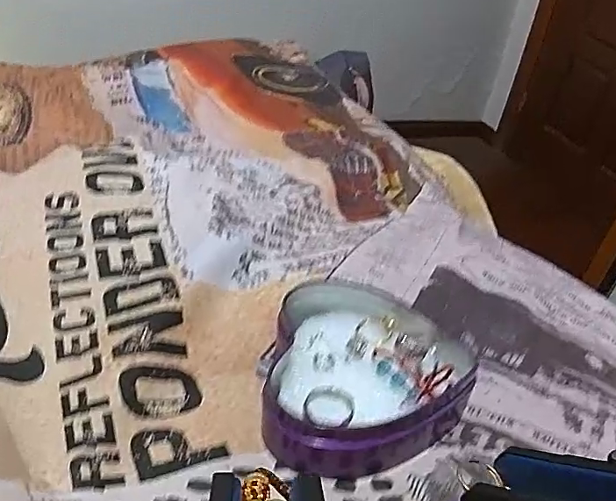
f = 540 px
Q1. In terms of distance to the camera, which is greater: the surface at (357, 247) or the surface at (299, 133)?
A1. The surface at (299, 133).

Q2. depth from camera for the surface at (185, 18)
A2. 137.6 cm.

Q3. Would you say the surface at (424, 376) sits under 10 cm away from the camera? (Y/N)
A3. N.

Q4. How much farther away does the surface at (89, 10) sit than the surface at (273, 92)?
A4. 50.9 cm.

